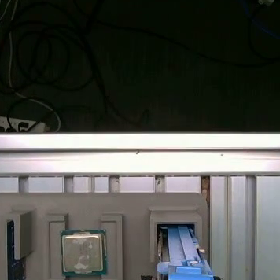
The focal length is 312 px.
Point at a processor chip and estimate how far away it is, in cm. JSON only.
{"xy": [82, 252], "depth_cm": 25.2}
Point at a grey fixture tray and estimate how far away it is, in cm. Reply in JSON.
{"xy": [129, 206], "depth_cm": 26.4}
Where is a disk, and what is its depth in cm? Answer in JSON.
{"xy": [182, 248], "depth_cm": 18.5}
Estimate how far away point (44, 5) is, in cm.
109.1
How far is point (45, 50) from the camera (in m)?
1.096
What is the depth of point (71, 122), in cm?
110.0
